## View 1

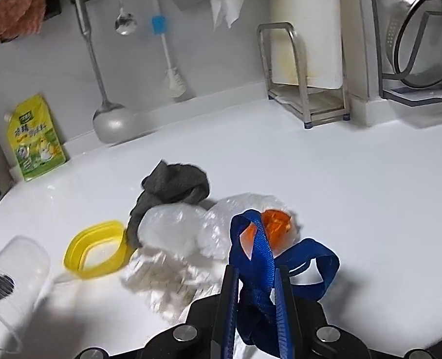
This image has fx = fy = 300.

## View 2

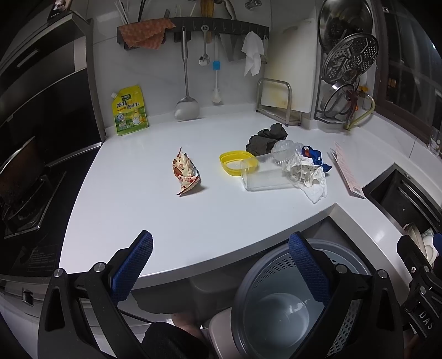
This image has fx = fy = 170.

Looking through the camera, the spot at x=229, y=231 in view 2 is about 22.5 cm away.
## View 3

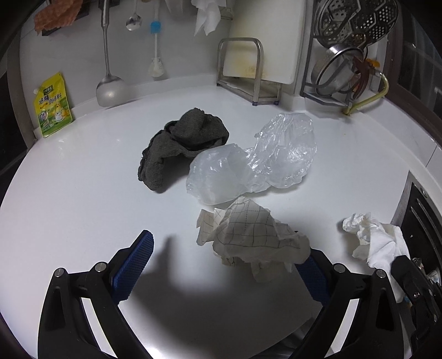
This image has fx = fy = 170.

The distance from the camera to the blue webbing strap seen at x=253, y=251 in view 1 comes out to 13.1 cm.
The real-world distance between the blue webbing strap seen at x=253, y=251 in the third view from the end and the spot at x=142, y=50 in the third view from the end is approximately 57.0 cm.
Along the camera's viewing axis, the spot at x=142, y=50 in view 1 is 57.6 cm out.
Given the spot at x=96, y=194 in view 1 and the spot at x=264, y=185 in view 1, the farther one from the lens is the spot at x=96, y=194 in view 1.
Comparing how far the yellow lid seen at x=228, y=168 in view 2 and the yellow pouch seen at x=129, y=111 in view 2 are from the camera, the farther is the yellow pouch.
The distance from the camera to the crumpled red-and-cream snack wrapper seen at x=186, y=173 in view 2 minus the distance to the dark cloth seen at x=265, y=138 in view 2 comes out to -5.9 cm.
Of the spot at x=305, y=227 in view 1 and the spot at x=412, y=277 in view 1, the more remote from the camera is the spot at x=305, y=227 in view 1.
